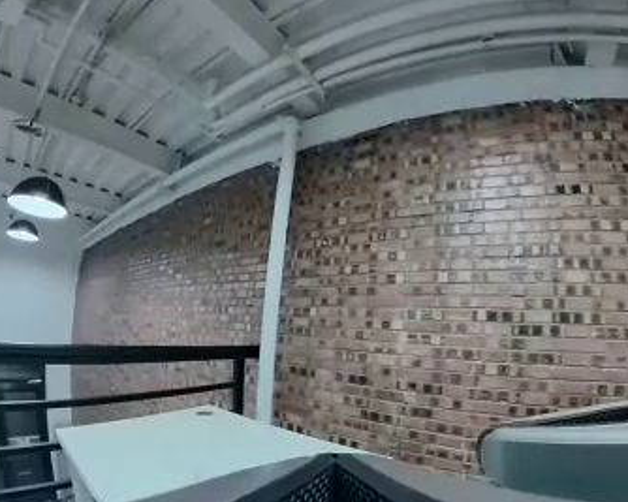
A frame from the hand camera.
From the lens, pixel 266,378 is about 1.53 meters away.
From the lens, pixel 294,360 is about 1.65 meters away.
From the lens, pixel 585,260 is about 0.97 meters away.
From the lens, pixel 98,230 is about 4.25 meters away.
